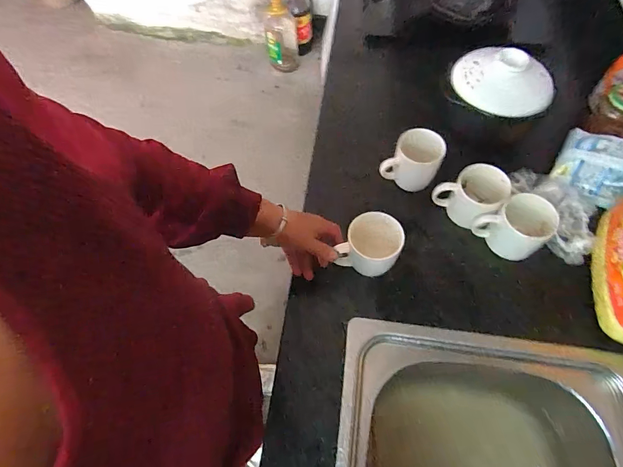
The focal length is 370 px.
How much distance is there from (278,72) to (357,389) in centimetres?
183.5

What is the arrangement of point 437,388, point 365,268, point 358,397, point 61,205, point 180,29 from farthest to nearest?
1. point 180,29
2. point 437,388
3. point 365,268
4. point 358,397
5. point 61,205

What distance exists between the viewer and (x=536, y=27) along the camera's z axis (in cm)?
81.0

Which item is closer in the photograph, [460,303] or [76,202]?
[76,202]

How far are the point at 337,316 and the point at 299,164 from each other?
116.4cm

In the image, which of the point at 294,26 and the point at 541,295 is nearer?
the point at 541,295

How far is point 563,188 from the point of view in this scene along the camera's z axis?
0.591 metres

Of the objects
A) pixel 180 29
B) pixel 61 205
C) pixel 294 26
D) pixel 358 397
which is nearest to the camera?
pixel 61 205

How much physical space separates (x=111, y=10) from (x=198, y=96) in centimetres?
72.7

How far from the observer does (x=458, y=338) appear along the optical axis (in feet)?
1.715

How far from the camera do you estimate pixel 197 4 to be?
72.66 inches

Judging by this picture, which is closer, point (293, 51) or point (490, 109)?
point (490, 109)

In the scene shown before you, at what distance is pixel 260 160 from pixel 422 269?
1.231 m

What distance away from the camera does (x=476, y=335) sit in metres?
0.522

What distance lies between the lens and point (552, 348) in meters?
0.512

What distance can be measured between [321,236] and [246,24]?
179.2 centimetres

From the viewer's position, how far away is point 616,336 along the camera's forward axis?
1.573 ft

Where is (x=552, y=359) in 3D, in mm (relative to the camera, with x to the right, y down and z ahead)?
(335, 175, 509)

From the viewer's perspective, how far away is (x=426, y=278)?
57.8 cm

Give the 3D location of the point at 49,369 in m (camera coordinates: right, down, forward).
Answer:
(-0.121, 0.063, 0.169)

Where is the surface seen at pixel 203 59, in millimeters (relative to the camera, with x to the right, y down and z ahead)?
(-576, -928, 1953)

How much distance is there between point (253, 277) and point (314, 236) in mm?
932

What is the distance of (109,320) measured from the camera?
0.201m
